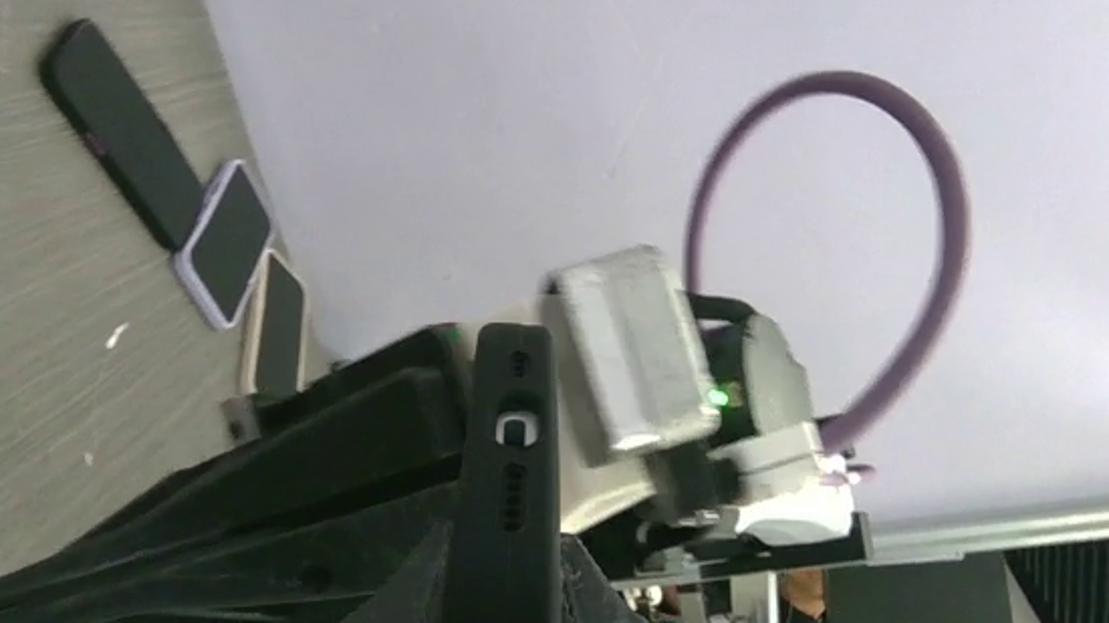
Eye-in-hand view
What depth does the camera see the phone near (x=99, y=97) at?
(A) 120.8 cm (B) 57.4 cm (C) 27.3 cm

(B) 57.4 cm

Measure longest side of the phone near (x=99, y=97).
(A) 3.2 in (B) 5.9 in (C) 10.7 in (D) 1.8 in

(B) 5.9 in

